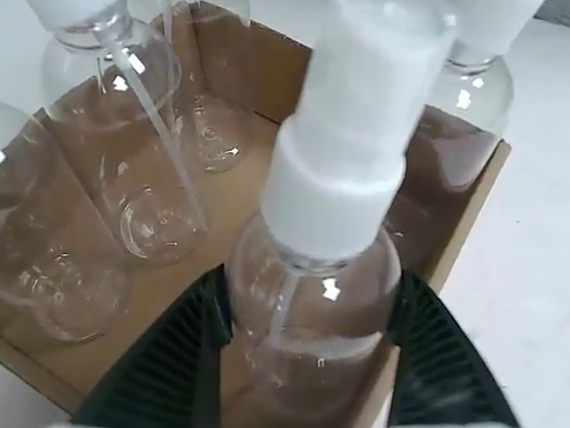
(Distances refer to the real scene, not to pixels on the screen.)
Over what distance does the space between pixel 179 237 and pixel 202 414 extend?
11.7 centimetres

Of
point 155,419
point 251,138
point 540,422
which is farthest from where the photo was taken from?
point 251,138

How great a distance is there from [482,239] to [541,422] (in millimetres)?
74

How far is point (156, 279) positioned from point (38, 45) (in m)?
0.142

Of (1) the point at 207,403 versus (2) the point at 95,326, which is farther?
(2) the point at 95,326

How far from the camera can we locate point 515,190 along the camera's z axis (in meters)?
0.221

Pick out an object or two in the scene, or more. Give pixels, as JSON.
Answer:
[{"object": "clear white-capped spray bottle", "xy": [331, 163]}]

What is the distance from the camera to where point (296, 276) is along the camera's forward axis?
10.7 cm

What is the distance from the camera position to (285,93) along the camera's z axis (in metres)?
0.233

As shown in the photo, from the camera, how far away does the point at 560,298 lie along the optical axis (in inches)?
7.68

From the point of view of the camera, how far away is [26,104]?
23.4 centimetres

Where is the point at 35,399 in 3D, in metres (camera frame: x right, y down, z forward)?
(-0.085, 0.063, 0.171)

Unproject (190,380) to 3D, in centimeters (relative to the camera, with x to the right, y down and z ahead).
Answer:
(-1.8, 3.1, 9.3)

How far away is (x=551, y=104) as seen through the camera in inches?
9.77

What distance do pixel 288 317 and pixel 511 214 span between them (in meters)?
0.144

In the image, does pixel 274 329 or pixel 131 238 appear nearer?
pixel 274 329

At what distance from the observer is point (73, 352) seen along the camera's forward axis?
0.595 ft

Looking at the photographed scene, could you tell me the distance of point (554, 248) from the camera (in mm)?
207
